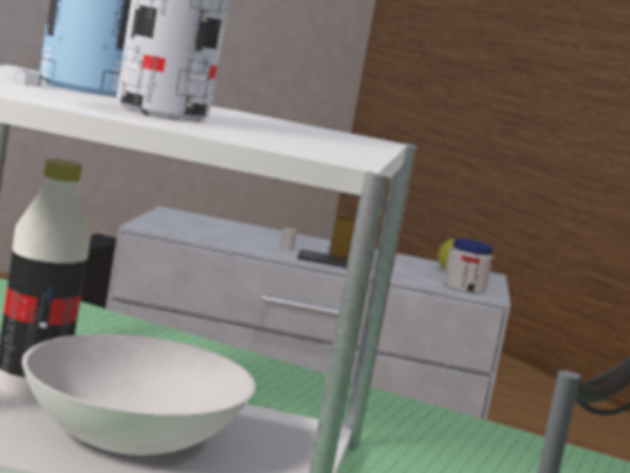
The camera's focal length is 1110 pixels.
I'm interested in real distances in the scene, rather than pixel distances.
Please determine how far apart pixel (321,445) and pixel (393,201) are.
26.7 cm
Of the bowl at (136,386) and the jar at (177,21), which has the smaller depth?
the jar
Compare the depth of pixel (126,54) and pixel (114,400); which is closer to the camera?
pixel (126,54)
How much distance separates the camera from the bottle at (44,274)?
94.5 cm
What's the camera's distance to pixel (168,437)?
84.6 cm
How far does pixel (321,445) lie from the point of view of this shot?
77.7 cm
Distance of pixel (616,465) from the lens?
108.1 cm
